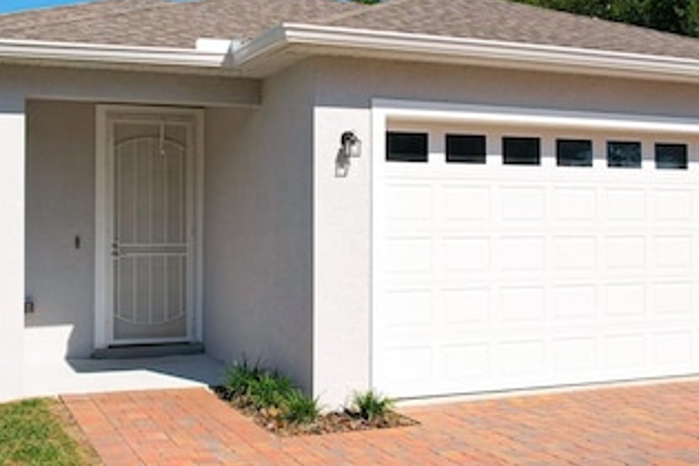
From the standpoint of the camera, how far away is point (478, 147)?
321 inches

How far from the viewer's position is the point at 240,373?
26.3ft

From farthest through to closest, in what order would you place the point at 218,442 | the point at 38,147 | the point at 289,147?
the point at 38,147 > the point at 289,147 > the point at 218,442

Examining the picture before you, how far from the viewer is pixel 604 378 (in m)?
8.87

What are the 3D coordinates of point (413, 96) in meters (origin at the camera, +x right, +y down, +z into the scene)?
(0.54, -1.17, 7.62)

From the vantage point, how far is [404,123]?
25.4ft

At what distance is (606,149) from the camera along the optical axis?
28.9 ft

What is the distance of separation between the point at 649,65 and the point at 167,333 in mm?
5747

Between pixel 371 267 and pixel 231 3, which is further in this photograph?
pixel 231 3

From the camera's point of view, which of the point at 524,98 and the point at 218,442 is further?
the point at 524,98

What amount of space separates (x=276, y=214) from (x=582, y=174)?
9.84 feet

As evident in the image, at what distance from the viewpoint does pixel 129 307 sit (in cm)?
973

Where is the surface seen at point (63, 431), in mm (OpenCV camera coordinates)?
(-2178, 1511, 6535)

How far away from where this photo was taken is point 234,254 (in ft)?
29.6

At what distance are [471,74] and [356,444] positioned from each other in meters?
3.43

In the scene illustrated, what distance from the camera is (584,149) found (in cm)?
872

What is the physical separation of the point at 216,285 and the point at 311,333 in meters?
2.72

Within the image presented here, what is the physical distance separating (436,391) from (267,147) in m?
2.68

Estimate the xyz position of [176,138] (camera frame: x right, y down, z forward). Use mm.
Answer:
(-1999, -1089, 9964)

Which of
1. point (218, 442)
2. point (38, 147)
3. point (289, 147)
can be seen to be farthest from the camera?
point (38, 147)

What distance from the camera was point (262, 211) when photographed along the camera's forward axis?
822 centimetres

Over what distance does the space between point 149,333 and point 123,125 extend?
2.38 m
